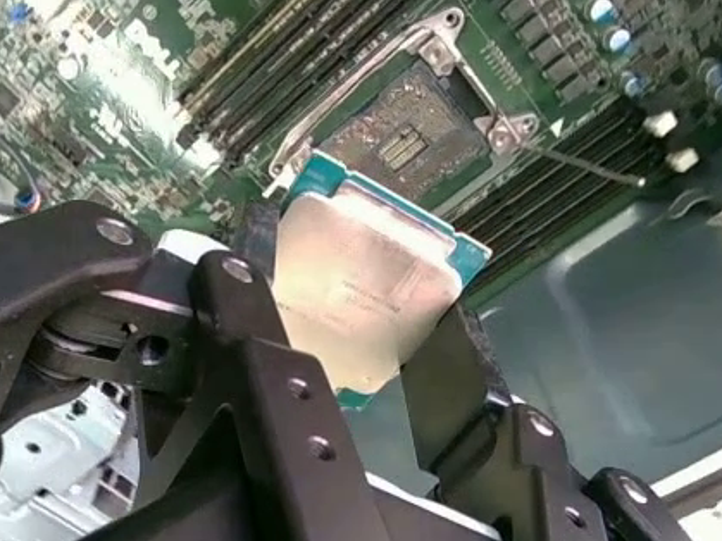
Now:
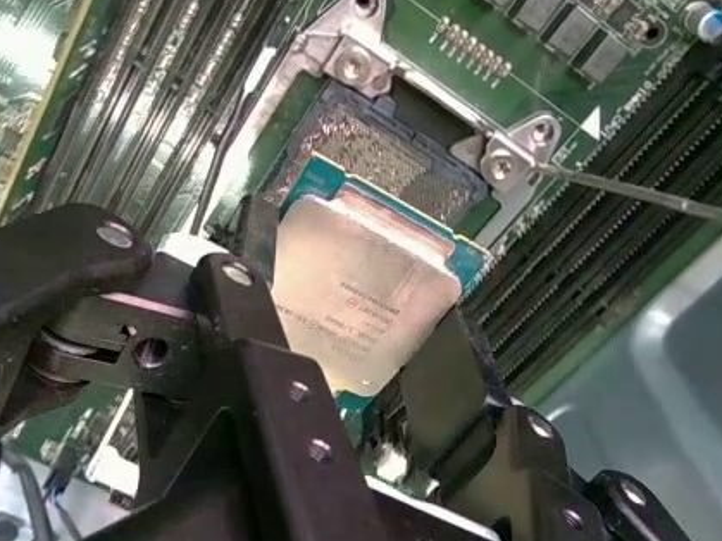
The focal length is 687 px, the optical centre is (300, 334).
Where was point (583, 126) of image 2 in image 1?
[551, 127]
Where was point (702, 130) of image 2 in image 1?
[615, 146]
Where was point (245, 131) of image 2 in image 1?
[357, 76]
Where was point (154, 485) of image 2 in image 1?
on the gripper
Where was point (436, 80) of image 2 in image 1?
[477, 76]
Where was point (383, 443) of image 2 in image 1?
hidden
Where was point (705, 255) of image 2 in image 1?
[601, 227]
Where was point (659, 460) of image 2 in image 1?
[551, 334]
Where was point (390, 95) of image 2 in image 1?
[449, 77]
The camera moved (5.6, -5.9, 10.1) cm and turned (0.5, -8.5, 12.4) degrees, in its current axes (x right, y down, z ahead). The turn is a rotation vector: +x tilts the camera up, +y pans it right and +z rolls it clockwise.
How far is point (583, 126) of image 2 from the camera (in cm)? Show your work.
In image 1: (551, 127)
Lens distortion: small
Without the rotation = (551, 127) rotated by (-0.5, 8.5, -12.4) degrees = (618, 57)
Shift in y = 57 − 126 = -69 px
Pixels from centre = 57 − 334 = -277 px
Depth = (focal length × move down − pixels from centre × move ahead) ÷ shift = (687 × (-5.9) − (-277) × 10.1) ÷ (-69) = (-4053.3 − (-2797.7)) ÷ (-69) = -1255.6 ÷ (-69) = 18.2 cm
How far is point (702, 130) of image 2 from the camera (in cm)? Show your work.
In image 1: (615, 146)
Lens distortion: small
Without the rotation = (615, 146) rotated by (-0.5, 8.5, -12.4) degrees = (693, 58)
Shift in y = 58 − 130 = -72 px
Pixels from centre = 58 − 334 = -276 px
Depth = (focal length × move down − pixels from centre × move ahead) ÷ shift = (687 × (-5.9) − (-276) × 10.1) ÷ (-72) = (-4053.3 − (-2787.6)) ÷ (-72) = -1265.7 ÷ (-72) = 17.6 cm
